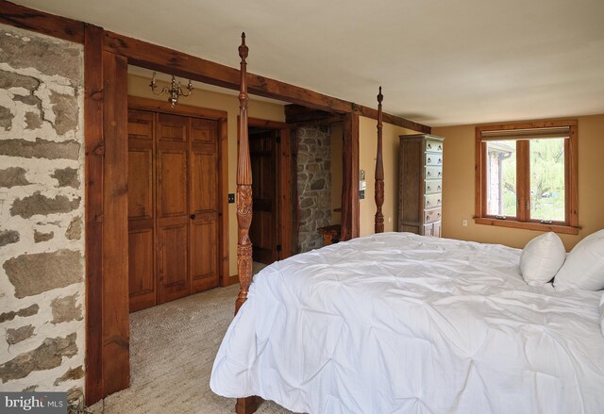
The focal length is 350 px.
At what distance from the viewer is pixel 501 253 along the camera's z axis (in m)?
2.39

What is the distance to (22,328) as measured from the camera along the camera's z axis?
1843mm

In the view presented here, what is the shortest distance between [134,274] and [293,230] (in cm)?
237

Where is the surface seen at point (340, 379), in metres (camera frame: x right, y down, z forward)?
(0.18, 0.81, 1.65)

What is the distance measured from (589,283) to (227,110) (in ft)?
12.2

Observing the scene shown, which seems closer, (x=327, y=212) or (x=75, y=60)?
(x=75, y=60)

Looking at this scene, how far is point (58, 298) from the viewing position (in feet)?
6.44

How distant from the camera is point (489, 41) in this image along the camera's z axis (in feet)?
8.11

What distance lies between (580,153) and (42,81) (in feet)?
21.2

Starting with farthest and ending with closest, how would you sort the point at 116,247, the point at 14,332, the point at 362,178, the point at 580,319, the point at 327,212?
the point at 327,212
the point at 362,178
the point at 116,247
the point at 14,332
the point at 580,319

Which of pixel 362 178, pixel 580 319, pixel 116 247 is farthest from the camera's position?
pixel 362 178

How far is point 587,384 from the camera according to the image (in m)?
1.13

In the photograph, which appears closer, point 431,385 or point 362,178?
point 431,385

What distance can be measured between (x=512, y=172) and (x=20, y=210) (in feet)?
21.4

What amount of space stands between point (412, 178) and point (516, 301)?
407cm

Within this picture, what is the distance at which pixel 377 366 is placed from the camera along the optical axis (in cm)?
154

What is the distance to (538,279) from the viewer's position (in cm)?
174

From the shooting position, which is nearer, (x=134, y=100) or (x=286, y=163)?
(x=134, y=100)

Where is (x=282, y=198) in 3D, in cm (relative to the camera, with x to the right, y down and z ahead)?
(-29, -13, 522)

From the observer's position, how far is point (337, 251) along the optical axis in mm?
2469

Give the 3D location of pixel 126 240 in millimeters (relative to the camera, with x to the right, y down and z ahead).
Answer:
(-1112, 216, 2238)

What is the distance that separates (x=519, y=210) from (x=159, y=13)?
19.7 ft

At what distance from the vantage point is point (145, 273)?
3678mm
